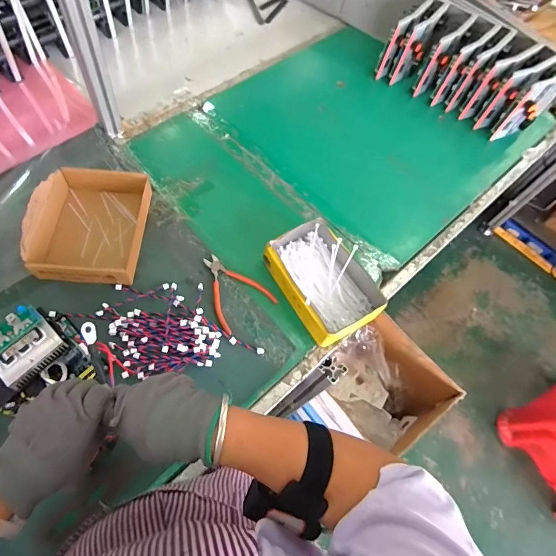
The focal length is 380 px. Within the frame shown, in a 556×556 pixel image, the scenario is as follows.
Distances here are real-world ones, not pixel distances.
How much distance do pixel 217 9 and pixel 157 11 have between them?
0.185 meters

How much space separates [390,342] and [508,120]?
0.576 m

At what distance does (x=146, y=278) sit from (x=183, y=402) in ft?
1.234

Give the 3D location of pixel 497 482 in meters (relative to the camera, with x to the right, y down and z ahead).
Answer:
(0.710, 0.678, 1.360)

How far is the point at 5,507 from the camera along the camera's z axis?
284mm

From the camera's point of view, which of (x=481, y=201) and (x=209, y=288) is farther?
(x=481, y=201)

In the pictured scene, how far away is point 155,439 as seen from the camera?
307 mm

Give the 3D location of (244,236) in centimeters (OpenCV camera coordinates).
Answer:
(-7.1, -8.1, 72.9)

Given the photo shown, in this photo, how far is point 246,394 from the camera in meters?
0.596

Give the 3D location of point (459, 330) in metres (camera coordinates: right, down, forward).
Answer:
(0.696, 0.207, 1.585)

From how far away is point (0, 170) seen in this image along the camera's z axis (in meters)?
0.749

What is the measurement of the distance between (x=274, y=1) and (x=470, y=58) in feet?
2.023

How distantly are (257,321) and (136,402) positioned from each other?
33.7cm

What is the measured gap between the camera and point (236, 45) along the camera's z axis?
1040 mm

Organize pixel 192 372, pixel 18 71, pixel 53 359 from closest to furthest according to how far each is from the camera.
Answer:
1. pixel 53 359
2. pixel 192 372
3. pixel 18 71

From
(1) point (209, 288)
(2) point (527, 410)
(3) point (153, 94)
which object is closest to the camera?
(1) point (209, 288)

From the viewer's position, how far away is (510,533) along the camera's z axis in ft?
4.253

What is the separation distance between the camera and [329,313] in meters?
0.665

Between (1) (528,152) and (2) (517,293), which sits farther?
(2) (517,293)

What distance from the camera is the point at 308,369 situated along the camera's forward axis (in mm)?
633

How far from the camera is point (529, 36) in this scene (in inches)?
37.02

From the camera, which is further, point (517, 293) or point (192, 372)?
point (517, 293)

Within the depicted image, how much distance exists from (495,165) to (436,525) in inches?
33.89
